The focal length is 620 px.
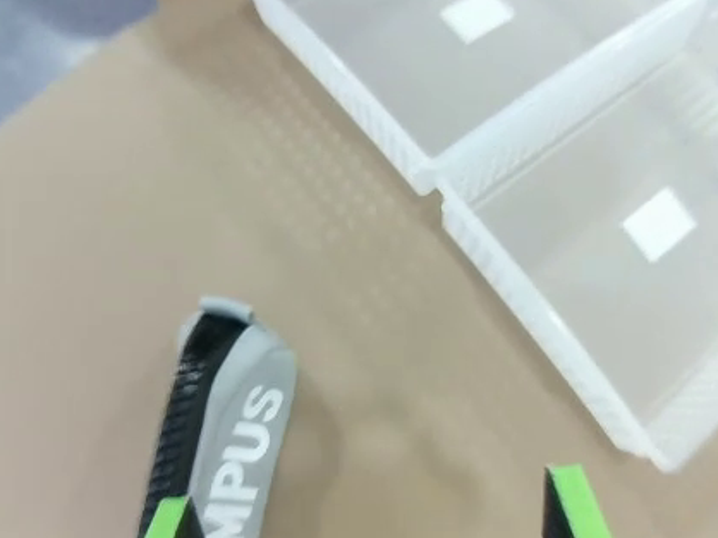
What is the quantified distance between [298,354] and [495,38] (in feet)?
0.912

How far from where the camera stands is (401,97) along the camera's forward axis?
437 mm

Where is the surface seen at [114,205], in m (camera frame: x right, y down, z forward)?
(-0.174, -0.048, 0.423)

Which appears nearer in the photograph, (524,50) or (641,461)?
(641,461)

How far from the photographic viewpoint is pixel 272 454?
367 mm

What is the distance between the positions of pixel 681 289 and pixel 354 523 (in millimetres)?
274

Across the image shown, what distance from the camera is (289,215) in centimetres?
41.8

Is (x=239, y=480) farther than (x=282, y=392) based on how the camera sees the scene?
No

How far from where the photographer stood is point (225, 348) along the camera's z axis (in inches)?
12.50

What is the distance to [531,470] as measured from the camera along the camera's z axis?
375 millimetres

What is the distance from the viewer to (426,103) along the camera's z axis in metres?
0.435

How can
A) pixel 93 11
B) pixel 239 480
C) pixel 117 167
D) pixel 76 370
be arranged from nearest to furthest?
pixel 239 480, pixel 76 370, pixel 117 167, pixel 93 11

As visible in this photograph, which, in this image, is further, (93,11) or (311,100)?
(93,11)

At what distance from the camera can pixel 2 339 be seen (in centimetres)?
39.9

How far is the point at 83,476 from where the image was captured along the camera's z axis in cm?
37.4

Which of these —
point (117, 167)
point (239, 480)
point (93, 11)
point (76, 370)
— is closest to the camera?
point (239, 480)

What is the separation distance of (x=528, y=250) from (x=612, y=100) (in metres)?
0.141

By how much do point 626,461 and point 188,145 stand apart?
37.4 cm

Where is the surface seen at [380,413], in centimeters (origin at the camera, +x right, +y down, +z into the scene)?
(1.4, 9.0, 38.5)

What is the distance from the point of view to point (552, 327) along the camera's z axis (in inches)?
13.04

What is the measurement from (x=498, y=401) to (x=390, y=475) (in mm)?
83

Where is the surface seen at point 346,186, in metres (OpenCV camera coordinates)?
(-0.008, -0.056, 0.423)

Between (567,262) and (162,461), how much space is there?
283 mm
